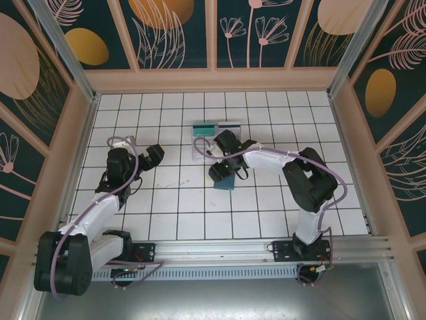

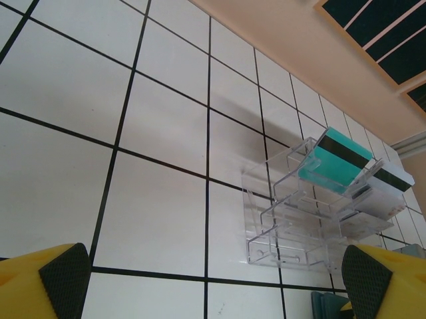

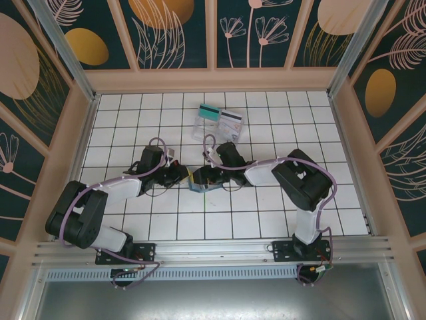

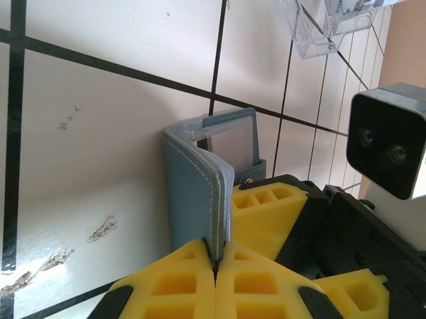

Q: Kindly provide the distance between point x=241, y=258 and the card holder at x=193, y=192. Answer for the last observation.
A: Roughly 3.3 centimeters.
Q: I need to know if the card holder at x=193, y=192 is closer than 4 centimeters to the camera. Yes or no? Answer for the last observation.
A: No.
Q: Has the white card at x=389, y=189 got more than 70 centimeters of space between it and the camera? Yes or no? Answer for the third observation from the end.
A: No.
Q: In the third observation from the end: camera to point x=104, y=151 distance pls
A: 22.5 centimeters from the camera.
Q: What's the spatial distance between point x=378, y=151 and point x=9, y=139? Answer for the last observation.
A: About 15.1 centimeters.
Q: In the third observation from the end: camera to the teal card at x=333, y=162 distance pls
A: Estimated at 26.8 centimeters.
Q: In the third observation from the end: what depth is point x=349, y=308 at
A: 28.7 centimeters from the camera.
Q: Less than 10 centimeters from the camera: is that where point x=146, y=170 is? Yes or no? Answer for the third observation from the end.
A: No.
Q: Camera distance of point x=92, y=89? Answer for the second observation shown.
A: That's 24.3 centimeters.
